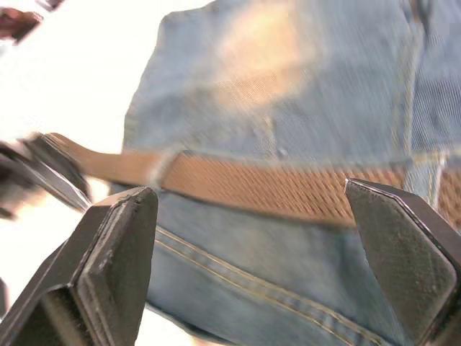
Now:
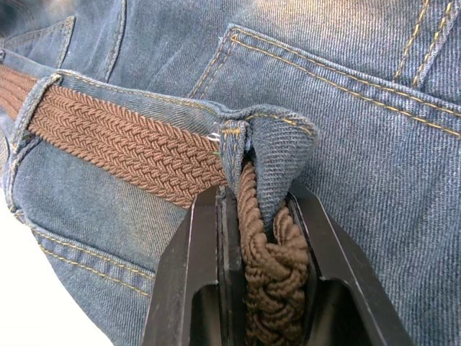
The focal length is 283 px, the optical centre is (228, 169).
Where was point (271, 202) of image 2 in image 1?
out of view
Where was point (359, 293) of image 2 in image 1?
on the gripper
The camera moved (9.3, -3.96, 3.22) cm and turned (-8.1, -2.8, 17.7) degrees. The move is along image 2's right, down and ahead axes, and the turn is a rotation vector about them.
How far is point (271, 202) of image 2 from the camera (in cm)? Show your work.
Match in image 1: out of view, so can't triangulate
Depth ≈ 7.0 cm
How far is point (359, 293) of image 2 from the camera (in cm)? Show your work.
Match in image 1: it moves with the camera, so can't triangulate
Depth ≈ 5.4 cm
